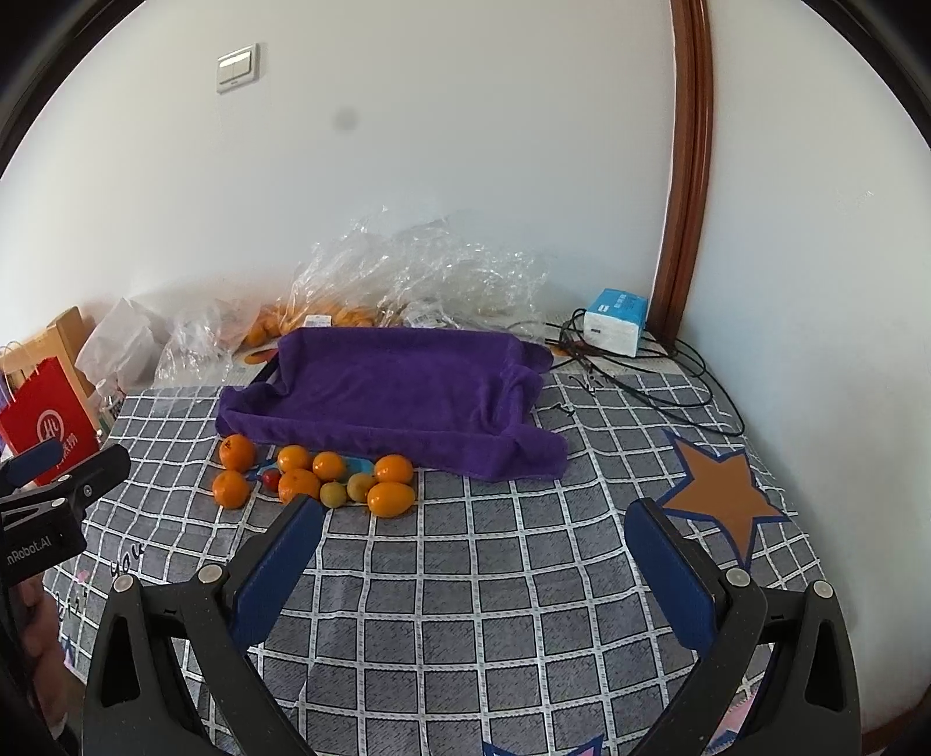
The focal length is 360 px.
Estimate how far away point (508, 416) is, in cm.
37.1
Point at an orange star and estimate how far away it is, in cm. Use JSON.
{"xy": [719, 489], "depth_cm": 30.8}
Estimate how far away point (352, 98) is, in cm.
40.6
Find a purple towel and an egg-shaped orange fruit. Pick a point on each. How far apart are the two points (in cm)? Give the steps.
Purple towel: pixel (447, 400), depth ~ 41.8 cm
Egg-shaped orange fruit: pixel (393, 468), depth ~ 31.3 cm
Gap in the image plane ~ 7.4 cm
Depth gap = 41.8 - 31.3 = 10.5 cm
Total distance = sqrt(gap in the image plane**2 + depth gap**2) = sqrt(7.4**2 + 10.5**2) = 12.8 cm
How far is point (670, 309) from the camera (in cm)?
62.4
